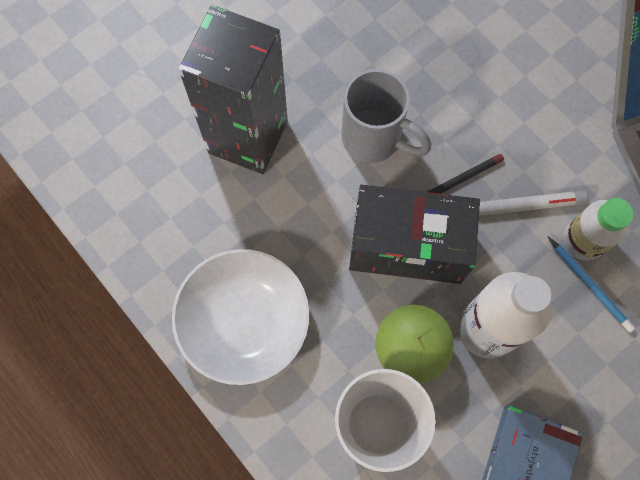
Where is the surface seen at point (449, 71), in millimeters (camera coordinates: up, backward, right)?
(194, -883, 149)

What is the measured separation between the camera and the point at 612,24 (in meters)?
0.900

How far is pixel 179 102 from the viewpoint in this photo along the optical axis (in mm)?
871

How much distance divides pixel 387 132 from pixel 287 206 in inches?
5.51

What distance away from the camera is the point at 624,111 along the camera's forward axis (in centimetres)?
83.7

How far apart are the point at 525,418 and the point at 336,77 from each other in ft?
1.393

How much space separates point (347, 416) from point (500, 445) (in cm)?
15.0

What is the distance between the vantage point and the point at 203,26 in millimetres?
680

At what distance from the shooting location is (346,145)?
0.843 meters

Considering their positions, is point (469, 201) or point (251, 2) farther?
point (251, 2)

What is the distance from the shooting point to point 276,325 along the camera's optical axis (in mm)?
797

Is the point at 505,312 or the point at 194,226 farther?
the point at 194,226

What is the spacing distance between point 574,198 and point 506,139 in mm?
100

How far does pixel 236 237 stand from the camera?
0.827 metres

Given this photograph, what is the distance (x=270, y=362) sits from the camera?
2.537 ft

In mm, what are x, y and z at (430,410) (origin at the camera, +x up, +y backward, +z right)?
(-153, -686, 99)

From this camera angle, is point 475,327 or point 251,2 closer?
point 475,327
